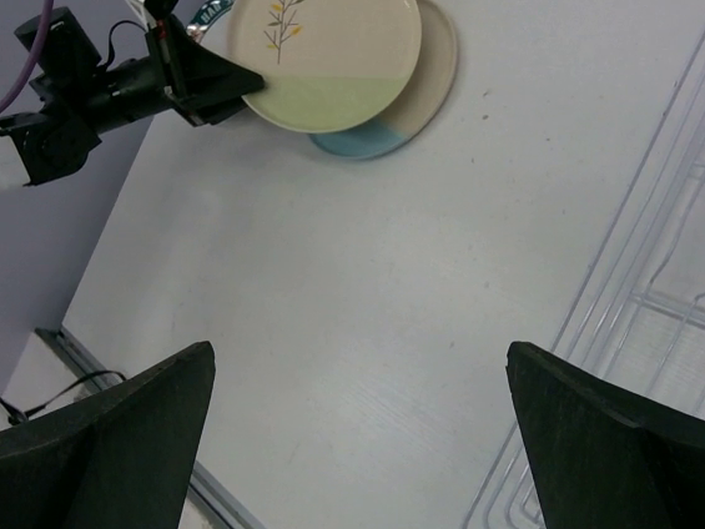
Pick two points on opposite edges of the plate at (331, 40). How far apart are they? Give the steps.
Real span ≈ 20.9 cm
Opposite edges: (227, 53), (418, 53)
Span in pixels = 418 - 227 = 191 px
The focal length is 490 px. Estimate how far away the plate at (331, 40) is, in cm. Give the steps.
Distance = focal length × real span / span in pixels = 490 × 20.9 / 191 = 53.6 cm
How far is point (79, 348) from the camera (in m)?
0.769
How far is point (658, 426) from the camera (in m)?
0.081
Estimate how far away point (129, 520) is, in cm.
9.6
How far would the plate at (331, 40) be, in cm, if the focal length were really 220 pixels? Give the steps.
Distance = focal length × real span / span in pixels = 220 × 20.9 / 191 = 24.1 cm
